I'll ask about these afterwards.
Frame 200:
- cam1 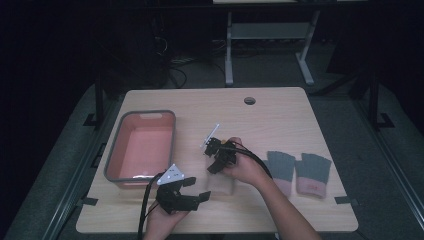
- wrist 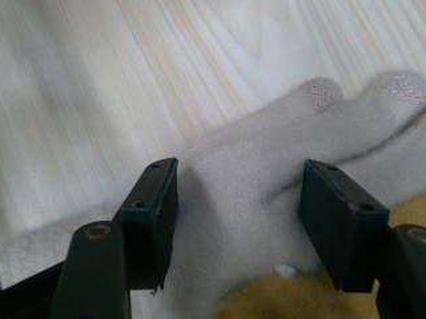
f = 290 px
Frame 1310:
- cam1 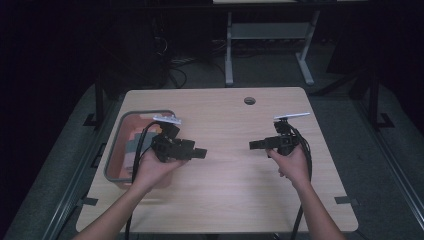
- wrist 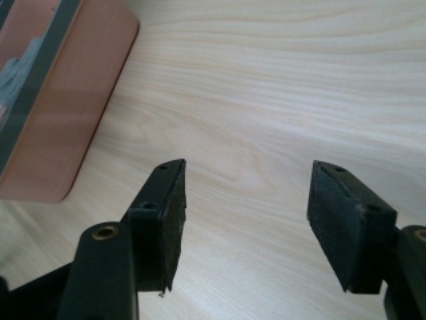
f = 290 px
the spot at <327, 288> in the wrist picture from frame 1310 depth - 0.163 m
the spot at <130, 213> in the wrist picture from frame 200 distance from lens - 0.069 m
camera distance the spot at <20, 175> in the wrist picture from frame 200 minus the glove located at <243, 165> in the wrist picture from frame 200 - 0.025 m
